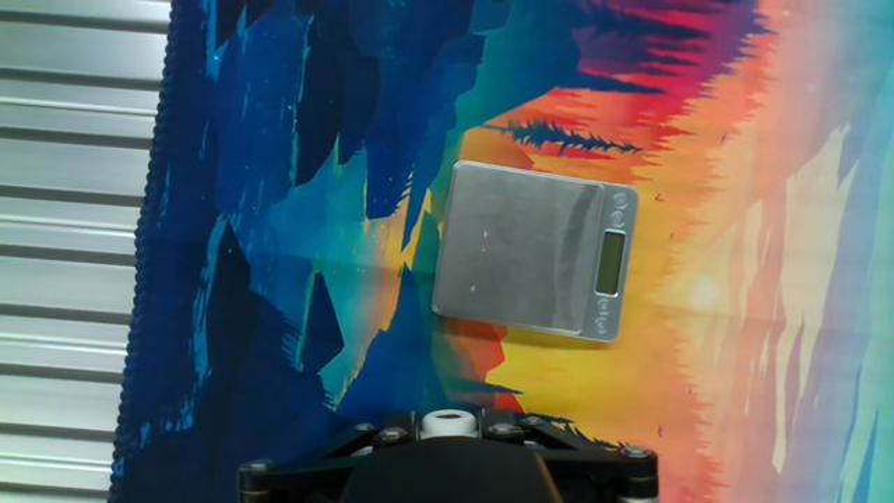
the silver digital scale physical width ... 11.4 centimeters
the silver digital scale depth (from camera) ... 38.7 centimeters
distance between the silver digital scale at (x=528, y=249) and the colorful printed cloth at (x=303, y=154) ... 15.3 centimeters
